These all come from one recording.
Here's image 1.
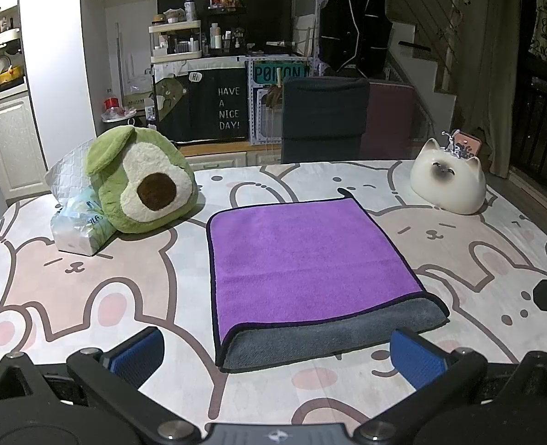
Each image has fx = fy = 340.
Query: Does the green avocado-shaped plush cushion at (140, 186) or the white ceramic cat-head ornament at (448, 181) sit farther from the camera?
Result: The white ceramic cat-head ornament
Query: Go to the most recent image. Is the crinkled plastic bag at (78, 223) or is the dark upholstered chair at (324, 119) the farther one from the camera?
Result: The dark upholstered chair
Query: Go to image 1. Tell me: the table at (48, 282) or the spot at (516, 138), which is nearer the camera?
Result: The table at (48, 282)
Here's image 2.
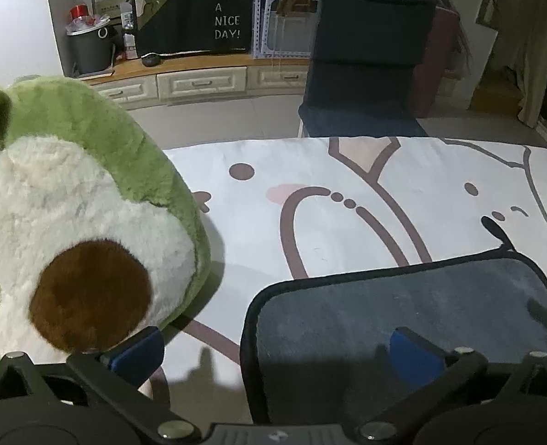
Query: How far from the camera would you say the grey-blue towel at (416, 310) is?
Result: Approx. 23.7cm
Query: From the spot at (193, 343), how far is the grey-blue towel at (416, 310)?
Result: Approx. 16.5cm
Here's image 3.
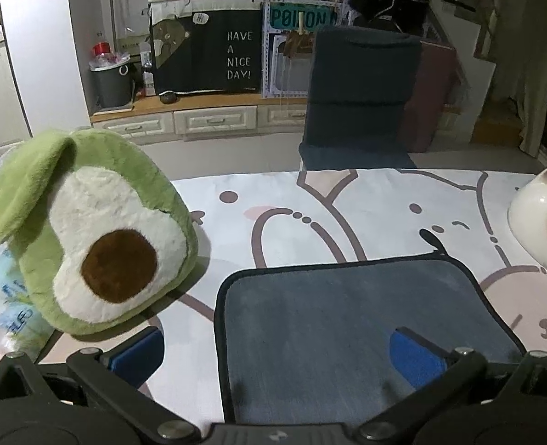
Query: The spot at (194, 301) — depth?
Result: Approx. 33.5cm
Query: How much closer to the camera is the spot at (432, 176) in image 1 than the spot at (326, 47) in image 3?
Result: 27.5cm
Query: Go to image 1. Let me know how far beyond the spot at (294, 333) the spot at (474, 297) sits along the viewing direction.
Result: Approx. 6.5cm
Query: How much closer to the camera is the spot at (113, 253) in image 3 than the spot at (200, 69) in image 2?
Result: 140.1cm
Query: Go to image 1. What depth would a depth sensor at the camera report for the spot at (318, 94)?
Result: Approx. 131.0cm
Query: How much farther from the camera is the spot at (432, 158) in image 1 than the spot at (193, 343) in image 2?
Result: 43.5cm
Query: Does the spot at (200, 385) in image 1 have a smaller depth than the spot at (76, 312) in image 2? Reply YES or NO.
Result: NO
